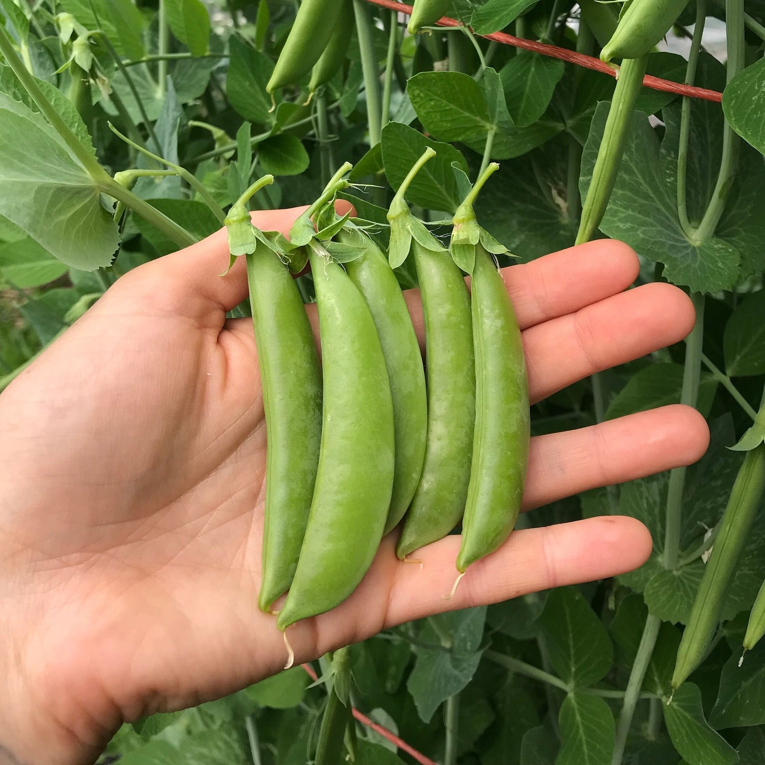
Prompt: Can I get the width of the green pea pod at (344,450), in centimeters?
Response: 1.5 cm

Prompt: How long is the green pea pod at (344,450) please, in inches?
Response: 2.9 in

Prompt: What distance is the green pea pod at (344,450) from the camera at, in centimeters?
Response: 19.1 cm

